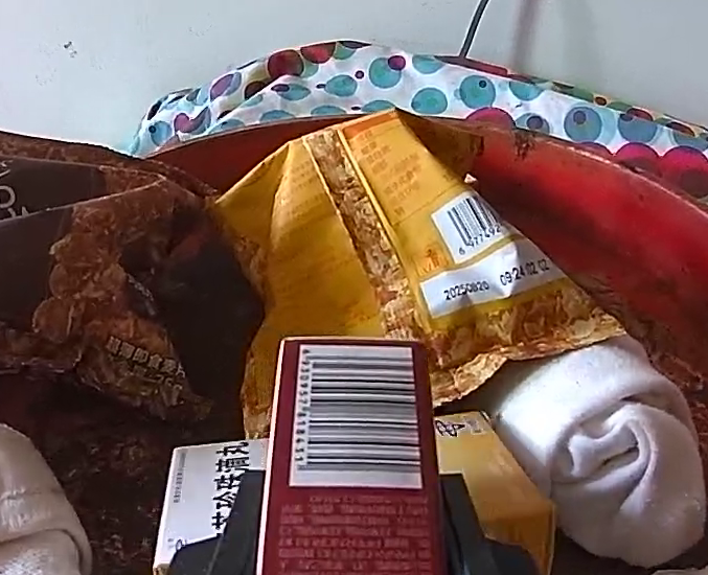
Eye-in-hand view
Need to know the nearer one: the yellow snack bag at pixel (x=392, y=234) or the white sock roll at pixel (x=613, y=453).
white sock roll
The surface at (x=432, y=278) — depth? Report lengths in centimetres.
19
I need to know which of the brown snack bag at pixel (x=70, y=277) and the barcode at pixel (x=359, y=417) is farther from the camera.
brown snack bag
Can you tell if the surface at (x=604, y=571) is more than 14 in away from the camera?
no
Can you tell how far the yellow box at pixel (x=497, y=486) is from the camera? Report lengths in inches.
6
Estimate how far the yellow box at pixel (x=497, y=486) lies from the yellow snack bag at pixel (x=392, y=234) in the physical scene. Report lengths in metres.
0.09
